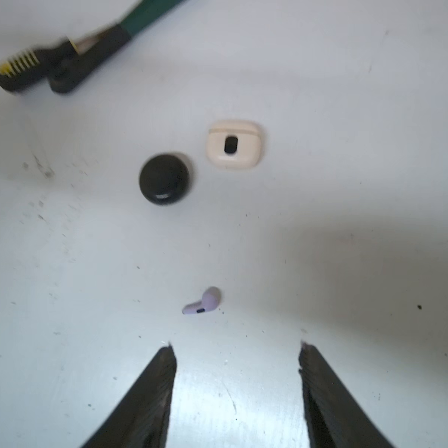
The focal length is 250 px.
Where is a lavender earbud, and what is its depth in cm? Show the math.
Location: (209, 302)
Edges: (193, 313), (220, 292)
Size in the image = √((220 − 193)² + (313 − 292)²) = 34 px
True size ≈ 3.0 cm
Depth = focal length × true size / size in the image = 250 × 3.0 / 34 = 22.1 cm
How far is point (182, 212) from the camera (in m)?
0.250
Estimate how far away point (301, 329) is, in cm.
21.6
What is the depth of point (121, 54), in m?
0.306
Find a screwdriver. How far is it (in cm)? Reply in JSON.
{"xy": [65, 62], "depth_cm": 29.7}
